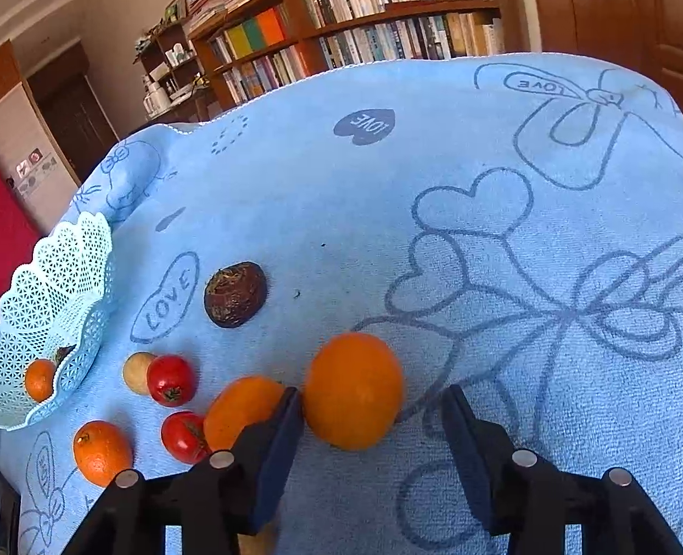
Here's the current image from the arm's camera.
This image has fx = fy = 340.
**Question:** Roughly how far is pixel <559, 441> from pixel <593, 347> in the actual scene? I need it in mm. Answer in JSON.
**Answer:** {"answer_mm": 45}

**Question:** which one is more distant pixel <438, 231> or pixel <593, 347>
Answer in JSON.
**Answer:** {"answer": "pixel <438, 231>"}

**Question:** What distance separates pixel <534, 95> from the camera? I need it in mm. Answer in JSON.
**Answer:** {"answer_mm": 262}

